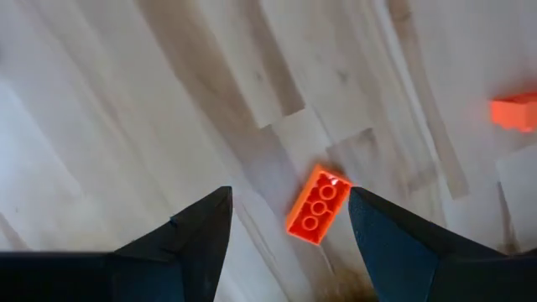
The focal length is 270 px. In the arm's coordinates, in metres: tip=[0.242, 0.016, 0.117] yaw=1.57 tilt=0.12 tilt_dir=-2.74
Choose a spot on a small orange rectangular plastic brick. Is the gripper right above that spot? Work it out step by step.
Small orange rectangular plastic brick: pixel (323, 195)
Spot straight below the gripper: (289, 138)
Offset right in the image ~ 0.029 m
Offset up in the image ~ -0.048 m
Image right, in the arm's axes = (cos(yaw), sin(yaw)) = (cos(1.57), sin(1.57)) = (0.001, 1.000)
Image up, in the arm's axes = (-sin(yaw), cos(yaw)) = (-1.000, 0.001)
Move = offset right * image right + offset up * image up = 0.029 * (0.001, 1.000) + (-0.048) * (-1.000, 0.001) = (0.048, 0.029) m
Target = tip + move = (0.242, 0.016) + (0.048, 0.029) = (0.290, 0.045) m
Length of the move = sqrt(0.048**2 + 0.029**2) = 0.056 m
Lined up (within 0.02 m)? 0.056 >= 0.02, so no
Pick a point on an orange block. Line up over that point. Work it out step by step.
Orange block: pixel (513, 110)
Spot straight below the gripper: (289, 138)
Offset right in the image ~ 0.180 m
Offset up in the image ~ 0.025 m
Image right, in the arm's axes = (cos(yaw), sin(yaw)) = (cos(1.57), sin(1.57)) = (0.001, 1.000)
Image up, in the arm's axes = (-sin(yaw), cos(yaw)) = (-1.000, 0.001)
Move = offset right * image right + offset up * image up = 0.180 * (0.001, 1.000) + 0.025 * (-1.000, 0.001) = (-0.025, 0.180) m
Target = tip + move = (0.242, 0.016) + (-0.025, 0.180) = (0.217, 0.196) m
Length of the move = sqrt((-0.025)**2 + 0.180**2) = 0.182 m
Already lined up (within 0.02 m)? 0.182 >= 0.02, so no
